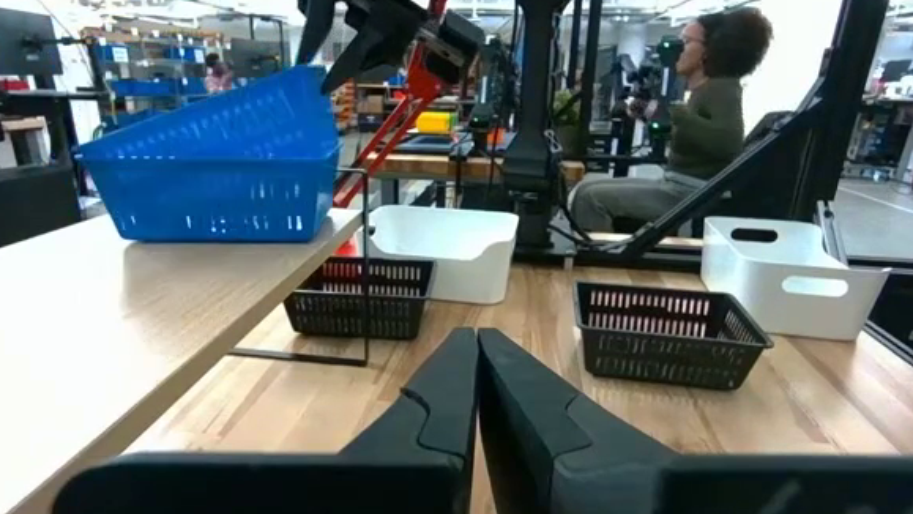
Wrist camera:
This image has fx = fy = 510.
Question: In the picture, would the black bin @ column 680, row 338 be moved right or left to get to the blue basket @ column 215, row 172?
Answer: left

Question: The black bin @ column 680, row 338 remains still. In the picture, must the blue basket @ column 215, row 172 travel down or up to get to it?
Answer: down

Question: After a forward step of 460 mm, would the gripper's fingertips sit short of the blue basket @ column 215, row 172? Answer yes or no.
Answer: no

Question: i'm wondering: would 200 mm forward take the fingertips past the black bin @ column 680, row 338? Answer yes or no.
Answer: no

